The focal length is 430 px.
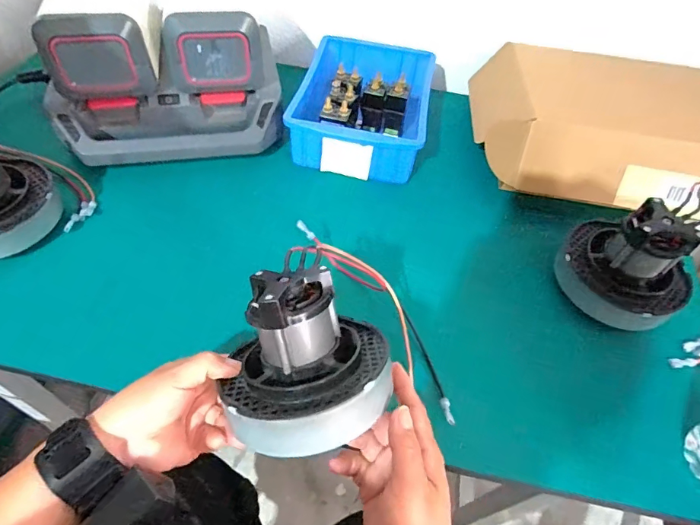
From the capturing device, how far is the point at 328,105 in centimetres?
54.4

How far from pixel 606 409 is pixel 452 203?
298mm

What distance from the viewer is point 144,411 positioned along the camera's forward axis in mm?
298

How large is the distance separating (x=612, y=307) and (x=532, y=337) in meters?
0.08

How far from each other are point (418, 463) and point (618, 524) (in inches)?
42.64

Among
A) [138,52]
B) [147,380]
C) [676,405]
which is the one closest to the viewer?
[147,380]

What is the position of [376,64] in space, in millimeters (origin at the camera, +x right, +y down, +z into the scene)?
(41, -309, 677)

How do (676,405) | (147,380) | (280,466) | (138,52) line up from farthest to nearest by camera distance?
(280,466) > (138,52) > (676,405) > (147,380)

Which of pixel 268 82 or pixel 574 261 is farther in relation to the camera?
pixel 268 82

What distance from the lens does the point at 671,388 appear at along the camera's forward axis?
1.412 ft

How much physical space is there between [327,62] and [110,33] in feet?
1.03

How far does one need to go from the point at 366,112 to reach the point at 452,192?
0.569ft

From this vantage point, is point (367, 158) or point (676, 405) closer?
point (676, 405)

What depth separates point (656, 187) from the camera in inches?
20.34

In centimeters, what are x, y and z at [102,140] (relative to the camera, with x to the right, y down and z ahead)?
(-30.7, -15.2, 53.6)

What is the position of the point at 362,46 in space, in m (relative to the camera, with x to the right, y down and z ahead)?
(0.019, -0.336, 0.676)

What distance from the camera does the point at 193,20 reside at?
0.50 metres

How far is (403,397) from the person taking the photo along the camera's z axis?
33.0cm

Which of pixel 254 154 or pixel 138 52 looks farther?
pixel 254 154

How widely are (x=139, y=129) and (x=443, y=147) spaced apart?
0.42 m

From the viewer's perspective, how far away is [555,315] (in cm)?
49.0

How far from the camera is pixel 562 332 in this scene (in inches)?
18.83

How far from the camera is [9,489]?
0.875ft
